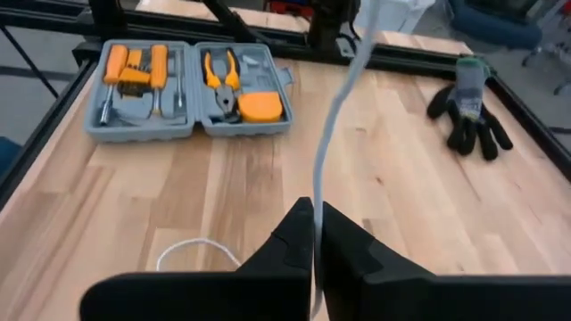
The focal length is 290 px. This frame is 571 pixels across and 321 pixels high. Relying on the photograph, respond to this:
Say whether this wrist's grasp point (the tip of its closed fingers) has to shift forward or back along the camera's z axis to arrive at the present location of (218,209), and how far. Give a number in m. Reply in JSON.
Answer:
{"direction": "forward", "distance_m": 0.197}

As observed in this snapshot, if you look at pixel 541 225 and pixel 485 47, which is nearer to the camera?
pixel 541 225

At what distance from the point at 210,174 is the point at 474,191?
34.7 centimetres

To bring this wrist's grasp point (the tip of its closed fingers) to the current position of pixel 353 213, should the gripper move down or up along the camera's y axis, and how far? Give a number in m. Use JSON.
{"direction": "down", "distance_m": 0.041}

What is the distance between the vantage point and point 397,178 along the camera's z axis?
0.378 meters

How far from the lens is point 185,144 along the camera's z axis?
355 millimetres

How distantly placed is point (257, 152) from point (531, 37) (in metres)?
1.971

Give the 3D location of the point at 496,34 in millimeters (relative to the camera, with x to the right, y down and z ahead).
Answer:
(1180, -719, 1608)

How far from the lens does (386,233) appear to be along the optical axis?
322 mm

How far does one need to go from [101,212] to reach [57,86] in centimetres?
150.6

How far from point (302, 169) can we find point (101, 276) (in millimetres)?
230

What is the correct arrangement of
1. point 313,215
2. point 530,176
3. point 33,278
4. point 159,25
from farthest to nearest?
point 159,25 > point 530,176 > point 33,278 > point 313,215

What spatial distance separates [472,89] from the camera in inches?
19.82

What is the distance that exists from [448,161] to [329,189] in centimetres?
19.8

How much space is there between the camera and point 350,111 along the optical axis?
45.4 cm

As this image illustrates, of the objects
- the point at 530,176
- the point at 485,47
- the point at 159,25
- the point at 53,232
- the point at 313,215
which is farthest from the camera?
the point at 485,47

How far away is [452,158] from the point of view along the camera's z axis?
423 millimetres

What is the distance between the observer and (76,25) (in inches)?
17.77

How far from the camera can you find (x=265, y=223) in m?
0.305

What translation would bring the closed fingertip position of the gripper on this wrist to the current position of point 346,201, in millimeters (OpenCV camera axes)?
(60, 29, 232)

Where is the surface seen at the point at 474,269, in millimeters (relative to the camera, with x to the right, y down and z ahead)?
(204, 117, 311)

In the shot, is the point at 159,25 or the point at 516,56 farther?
the point at 516,56

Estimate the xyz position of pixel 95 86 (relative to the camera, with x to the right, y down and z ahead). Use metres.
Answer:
(-0.239, -0.095, 0.359)

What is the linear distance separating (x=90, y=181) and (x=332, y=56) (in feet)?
1.382

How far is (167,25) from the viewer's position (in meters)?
0.504

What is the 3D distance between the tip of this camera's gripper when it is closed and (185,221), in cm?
21.8

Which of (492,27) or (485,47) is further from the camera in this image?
(485,47)
